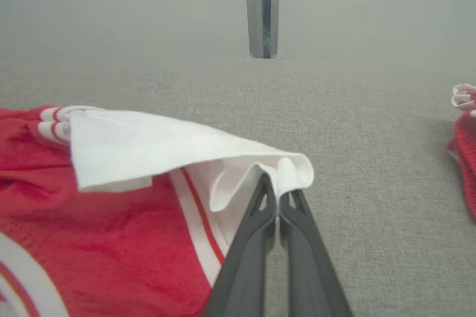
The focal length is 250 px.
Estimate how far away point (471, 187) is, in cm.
17.7
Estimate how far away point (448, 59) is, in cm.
60.7
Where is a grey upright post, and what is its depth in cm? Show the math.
Pixel: (257, 5)
Opposite edges: (247, 6), (278, 6)
Size in the image = 278 − 247 = 31 px
Actual size ≈ 7.2 cm
Distance = focal length × actual size / size in the image = 250 × 7.2 / 31 = 58.1 cm
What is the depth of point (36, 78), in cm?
28.6
